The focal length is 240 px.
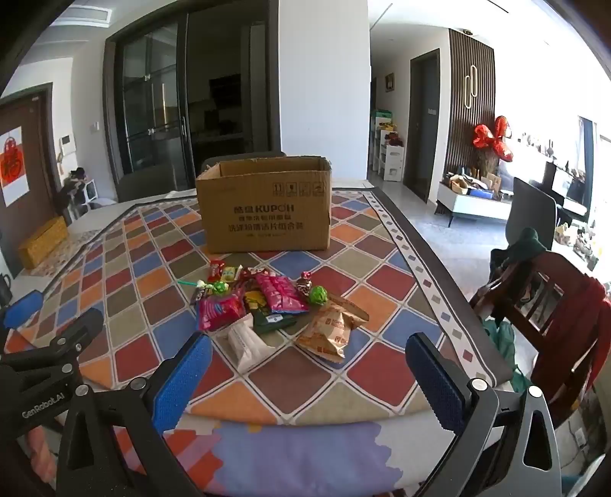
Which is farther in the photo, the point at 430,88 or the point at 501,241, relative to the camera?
the point at 430,88

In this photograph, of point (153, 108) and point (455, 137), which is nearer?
point (153, 108)

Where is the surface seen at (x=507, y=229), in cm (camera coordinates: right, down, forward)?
(122.8, -20.8, 105.8)

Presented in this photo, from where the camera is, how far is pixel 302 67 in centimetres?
112.2

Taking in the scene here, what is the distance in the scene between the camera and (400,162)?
3.286 metres

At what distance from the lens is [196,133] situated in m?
3.023

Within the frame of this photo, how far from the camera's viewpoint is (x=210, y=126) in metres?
3.017

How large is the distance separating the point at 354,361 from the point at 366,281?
151mm

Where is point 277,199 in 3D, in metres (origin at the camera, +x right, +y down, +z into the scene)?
(-0.051, -0.104, 0.375)

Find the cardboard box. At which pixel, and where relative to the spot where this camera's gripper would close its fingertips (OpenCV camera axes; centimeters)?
(264, 207), offset (-7.6, -13.1, 25.4)

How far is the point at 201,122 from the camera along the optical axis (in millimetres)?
2953

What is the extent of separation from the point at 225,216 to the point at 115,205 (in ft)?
2.957

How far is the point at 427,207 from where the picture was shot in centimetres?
262.5

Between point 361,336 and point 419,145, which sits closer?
point 361,336

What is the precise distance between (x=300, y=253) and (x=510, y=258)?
51.8cm

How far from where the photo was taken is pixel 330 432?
0.587 ft

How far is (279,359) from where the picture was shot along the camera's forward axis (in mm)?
251

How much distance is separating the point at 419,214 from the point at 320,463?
106.33 inches
